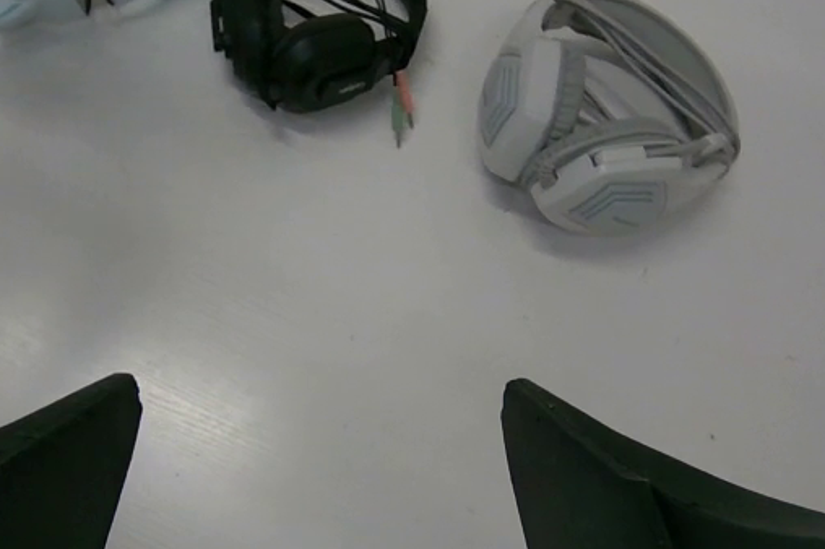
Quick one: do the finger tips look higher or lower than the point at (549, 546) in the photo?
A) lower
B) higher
B)
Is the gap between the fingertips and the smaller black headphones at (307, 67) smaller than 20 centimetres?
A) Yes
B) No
B)
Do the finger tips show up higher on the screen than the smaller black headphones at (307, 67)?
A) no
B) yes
A)
